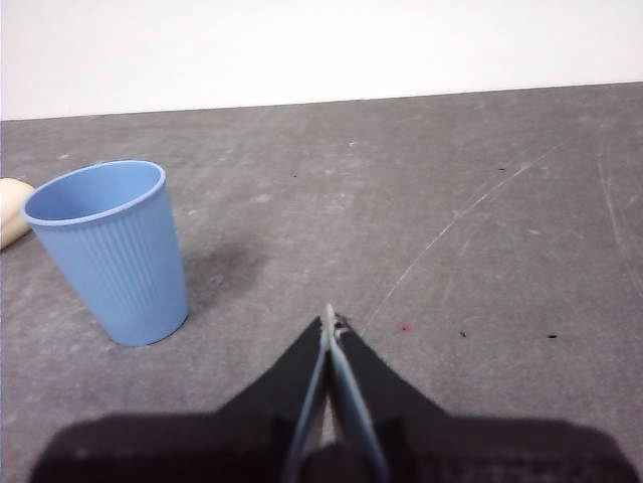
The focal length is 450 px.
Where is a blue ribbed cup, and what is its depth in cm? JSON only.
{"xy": [101, 220], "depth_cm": 24.8}
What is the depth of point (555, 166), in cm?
45.7
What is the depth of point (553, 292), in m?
0.307
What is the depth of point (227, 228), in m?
0.430
